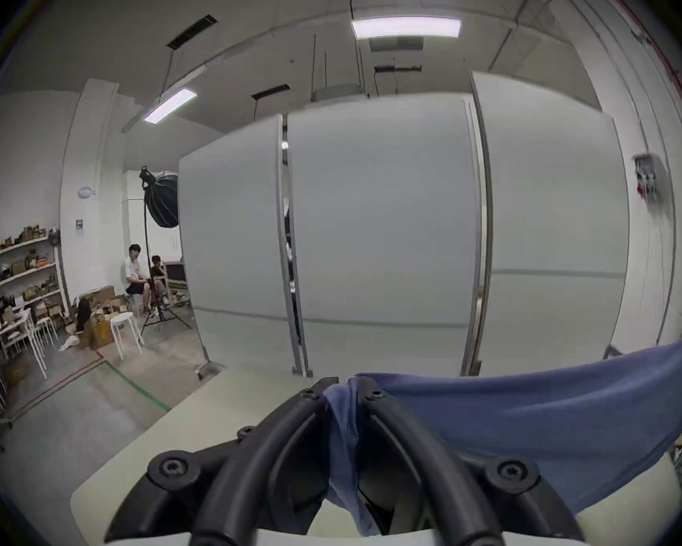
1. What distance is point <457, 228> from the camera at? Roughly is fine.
The camera's distance to point <457, 228> comes out to 98 centimeters.
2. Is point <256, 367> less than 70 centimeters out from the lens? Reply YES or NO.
NO
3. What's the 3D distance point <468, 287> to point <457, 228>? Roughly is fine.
The 3D distance between point <468, 287> and point <457, 228> comes to 30 centimeters.
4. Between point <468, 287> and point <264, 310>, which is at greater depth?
As for point <468, 287> and point <264, 310>, the farther away is point <264, 310>.
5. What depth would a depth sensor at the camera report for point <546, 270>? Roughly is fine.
Judging by eye, point <546, 270> is 85 centimeters from the camera.
